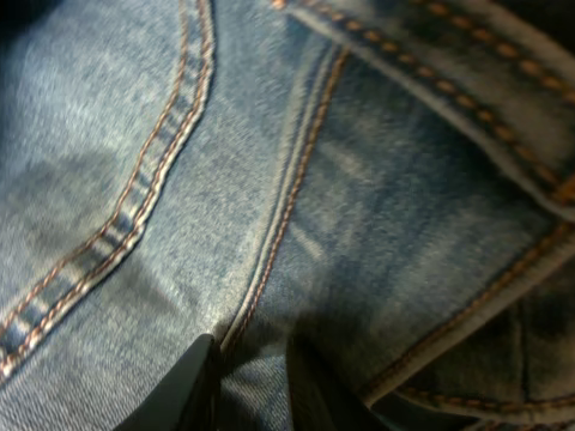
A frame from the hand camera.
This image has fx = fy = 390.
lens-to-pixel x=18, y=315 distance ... 10.8 centimeters
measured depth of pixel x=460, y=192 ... 7.9 centimeters
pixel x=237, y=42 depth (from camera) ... 8.5 centimeters
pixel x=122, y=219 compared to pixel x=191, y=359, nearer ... pixel x=191, y=359
